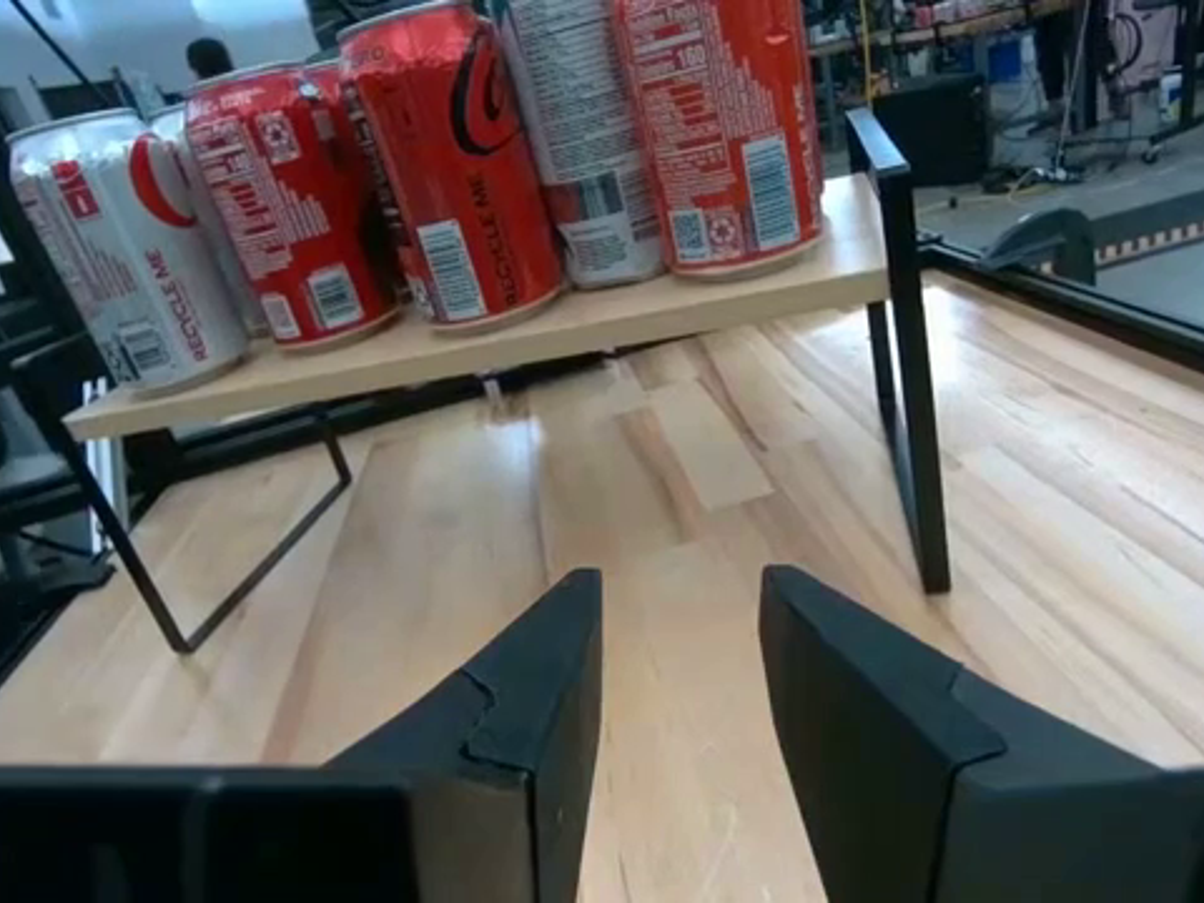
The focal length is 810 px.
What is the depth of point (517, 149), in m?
0.326
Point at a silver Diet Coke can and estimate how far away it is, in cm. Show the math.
Position in the image: (99, 184)
Opposite edges: (73, 118), (180, 386)
Size in the image = √((180 − 73)² + (386 − 118)²) = 289 px
True size ≈ 12.1 cm
Distance from the camera = focal length × true size / size in the image = 810 × 12.1 / 289 = 33.9 cm
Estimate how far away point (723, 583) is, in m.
0.394
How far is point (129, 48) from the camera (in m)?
4.026
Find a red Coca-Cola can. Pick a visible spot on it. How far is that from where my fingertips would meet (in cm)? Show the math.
Where the fingertips would meet: at (694, 593), depth ≈ 10.9 cm
Red Coca-Cola can: at (427, 86), depth ≈ 29.9 cm
Forward = object depth − fingertip depth = 29.9 − 10.9 = 19.0 cm
Right of the fingertips ≈ -8.0 cm
Down from the fingertips ≈ -15.5 cm
Straight-line distance = √(forward² + right² + down²) = √(19.0² + (-8.0)² + (-15.5)²) = 25.8 cm
